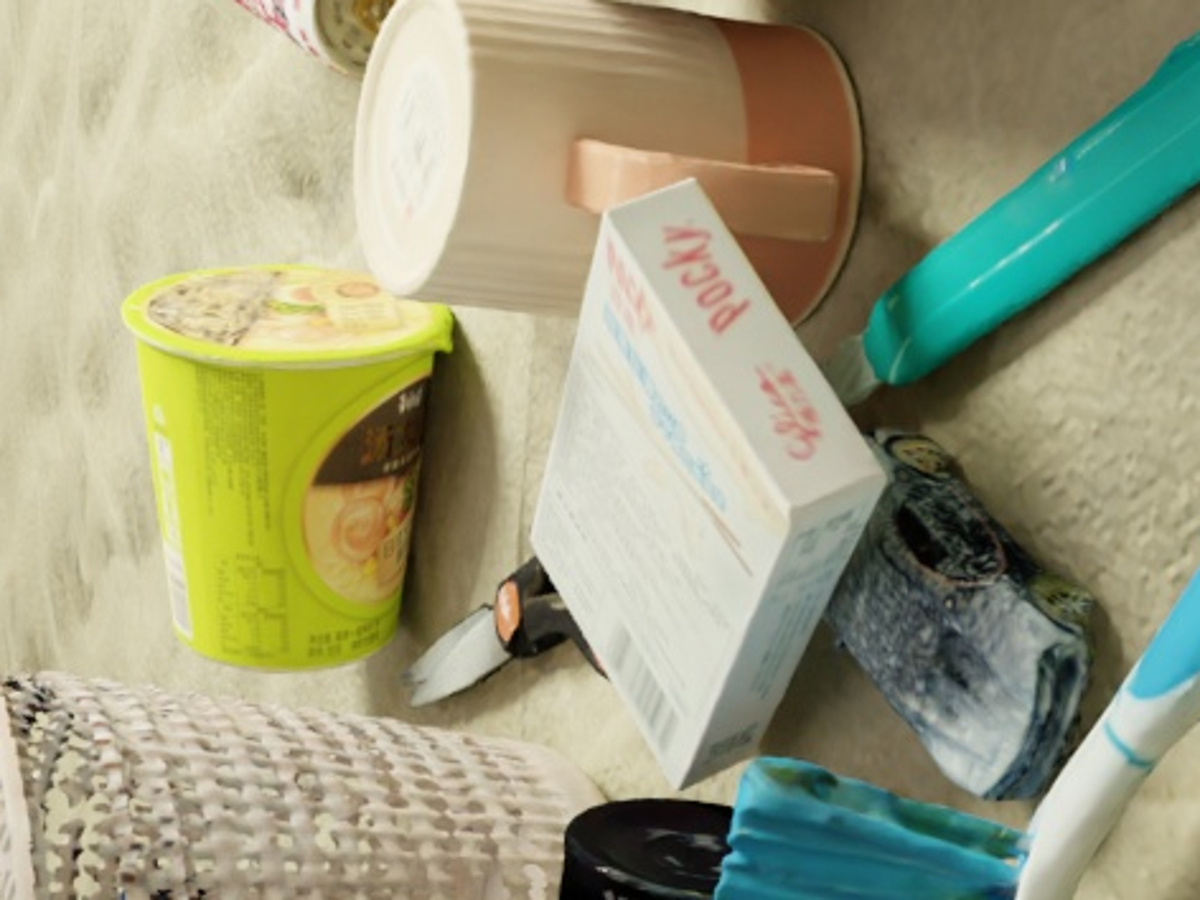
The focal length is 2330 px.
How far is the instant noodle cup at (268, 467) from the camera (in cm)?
82.0
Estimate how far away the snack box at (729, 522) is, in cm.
55.7
